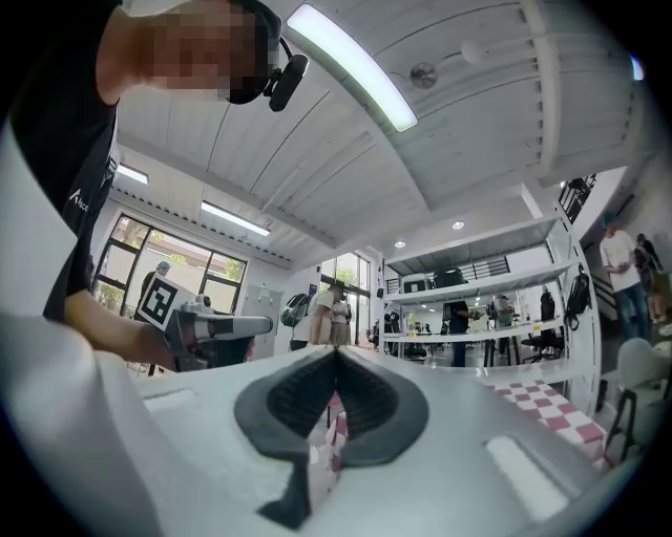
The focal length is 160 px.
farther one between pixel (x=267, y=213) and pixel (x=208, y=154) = Pixel (x=267, y=213)
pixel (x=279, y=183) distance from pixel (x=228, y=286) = 347cm
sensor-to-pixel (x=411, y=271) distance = 218cm
